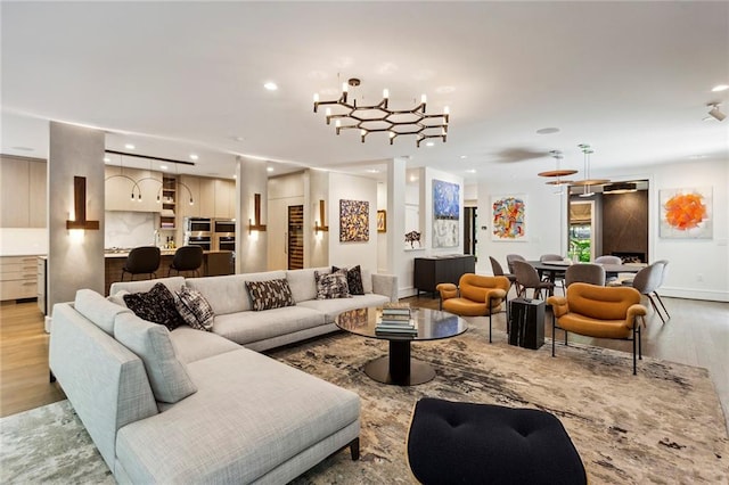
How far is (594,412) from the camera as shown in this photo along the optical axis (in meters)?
2.55

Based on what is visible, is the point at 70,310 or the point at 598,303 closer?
the point at 70,310

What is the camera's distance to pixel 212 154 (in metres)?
6.41

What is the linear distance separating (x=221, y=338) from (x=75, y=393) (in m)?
0.99

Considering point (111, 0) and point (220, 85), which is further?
point (220, 85)

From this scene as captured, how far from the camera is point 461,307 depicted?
4250 mm

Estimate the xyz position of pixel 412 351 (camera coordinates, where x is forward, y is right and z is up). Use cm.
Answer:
(382, 52, -117)

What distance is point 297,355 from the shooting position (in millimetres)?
3678

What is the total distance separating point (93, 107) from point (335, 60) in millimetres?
2986

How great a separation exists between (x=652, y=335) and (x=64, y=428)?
6062mm

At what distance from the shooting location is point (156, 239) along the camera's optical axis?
8.37m

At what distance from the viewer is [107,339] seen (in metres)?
1.94

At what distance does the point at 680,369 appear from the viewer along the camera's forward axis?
132 inches

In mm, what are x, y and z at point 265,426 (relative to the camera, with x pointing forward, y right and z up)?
(1637, -454, -848)

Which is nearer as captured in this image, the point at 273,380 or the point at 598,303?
the point at 273,380

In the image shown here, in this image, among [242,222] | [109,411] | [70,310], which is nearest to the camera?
[109,411]

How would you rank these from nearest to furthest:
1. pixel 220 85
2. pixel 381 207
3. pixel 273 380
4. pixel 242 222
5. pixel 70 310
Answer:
pixel 273 380 → pixel 70 310 → pixel 220 85 → pixel 242 222 → pixel 381 207

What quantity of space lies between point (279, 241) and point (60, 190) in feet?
16.4

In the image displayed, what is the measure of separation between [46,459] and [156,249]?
4237 millimetres

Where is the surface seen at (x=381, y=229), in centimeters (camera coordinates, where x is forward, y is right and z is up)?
(1071, 50, 40)

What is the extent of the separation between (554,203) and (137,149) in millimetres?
8967

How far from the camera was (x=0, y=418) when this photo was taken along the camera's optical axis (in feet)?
8.19

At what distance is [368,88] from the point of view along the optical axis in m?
3.46
